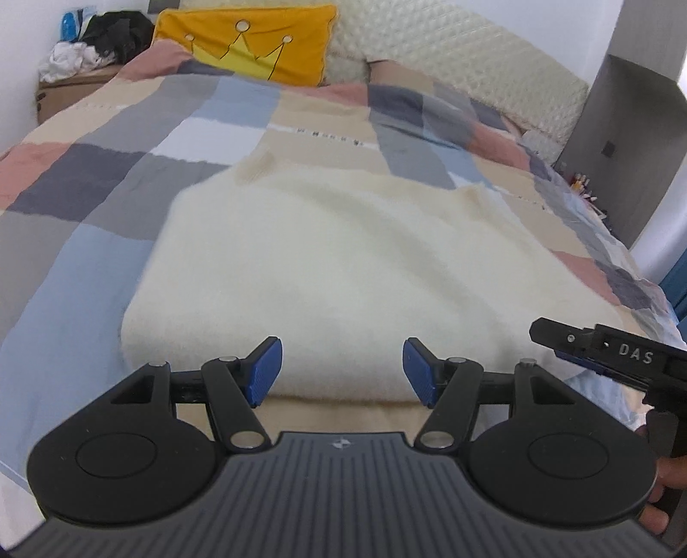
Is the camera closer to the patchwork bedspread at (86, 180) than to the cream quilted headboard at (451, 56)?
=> Yes
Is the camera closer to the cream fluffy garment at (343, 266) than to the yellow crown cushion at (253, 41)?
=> Yes
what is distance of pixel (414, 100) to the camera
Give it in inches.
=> 33.3
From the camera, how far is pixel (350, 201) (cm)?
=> 32.2
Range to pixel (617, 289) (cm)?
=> 56.3
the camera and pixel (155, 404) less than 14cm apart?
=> Yes
